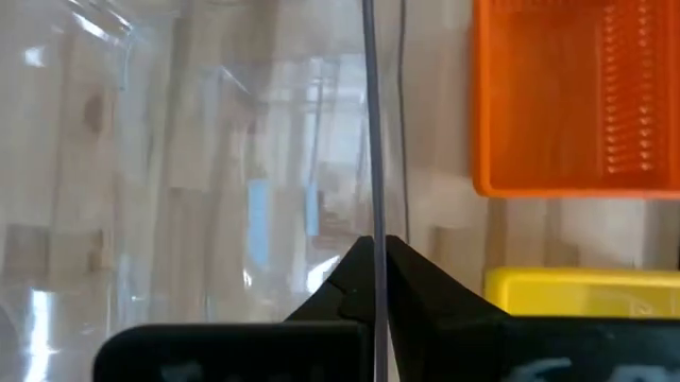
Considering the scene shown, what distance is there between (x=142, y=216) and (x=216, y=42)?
15.7 cm

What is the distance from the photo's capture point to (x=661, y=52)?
0.659 ft

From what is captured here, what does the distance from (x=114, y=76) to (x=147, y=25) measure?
5.1 cm

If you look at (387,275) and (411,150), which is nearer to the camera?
(387,275)

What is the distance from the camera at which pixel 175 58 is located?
28.5cm

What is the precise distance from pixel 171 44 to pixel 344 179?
7.30 inches

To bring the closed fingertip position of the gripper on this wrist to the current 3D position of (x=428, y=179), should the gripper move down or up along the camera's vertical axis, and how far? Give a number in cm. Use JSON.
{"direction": "up", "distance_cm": 2.7}

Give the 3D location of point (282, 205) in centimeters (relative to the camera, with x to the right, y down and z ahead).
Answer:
(-5.3, 1.2, 27.7)

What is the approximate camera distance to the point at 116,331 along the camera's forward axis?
286mm

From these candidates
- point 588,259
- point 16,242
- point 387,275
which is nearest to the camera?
point 387,275

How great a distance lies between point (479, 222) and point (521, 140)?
7.0 centimetres

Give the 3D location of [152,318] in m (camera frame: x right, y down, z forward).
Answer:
(-0.162, 0.107, 0.284)

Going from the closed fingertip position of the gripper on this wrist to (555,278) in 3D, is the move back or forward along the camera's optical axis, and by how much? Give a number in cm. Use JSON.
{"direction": "forward", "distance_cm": 8.5}

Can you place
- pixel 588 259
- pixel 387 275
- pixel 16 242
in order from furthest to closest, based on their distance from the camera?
1. pixel 16 242
2. pixel 588 259
3. pixel 387 275

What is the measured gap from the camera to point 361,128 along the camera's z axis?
0.896ft

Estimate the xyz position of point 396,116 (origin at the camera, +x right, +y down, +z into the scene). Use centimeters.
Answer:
(3.9, -5.9, 27.1)

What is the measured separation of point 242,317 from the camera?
278 millimetres

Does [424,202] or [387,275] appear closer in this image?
[387,275]

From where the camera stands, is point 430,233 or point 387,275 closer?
point 387,275

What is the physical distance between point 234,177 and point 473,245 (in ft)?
0.648

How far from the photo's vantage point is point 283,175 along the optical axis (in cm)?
27.7

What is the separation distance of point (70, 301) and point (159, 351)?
343 mm

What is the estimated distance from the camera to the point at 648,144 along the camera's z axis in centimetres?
20.9

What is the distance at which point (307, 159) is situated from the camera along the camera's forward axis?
0.276 metres

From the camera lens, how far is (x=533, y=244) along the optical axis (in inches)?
10.29

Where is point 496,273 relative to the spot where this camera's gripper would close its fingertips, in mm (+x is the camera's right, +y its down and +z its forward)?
(81, 32, 101)

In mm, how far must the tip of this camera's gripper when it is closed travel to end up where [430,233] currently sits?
169
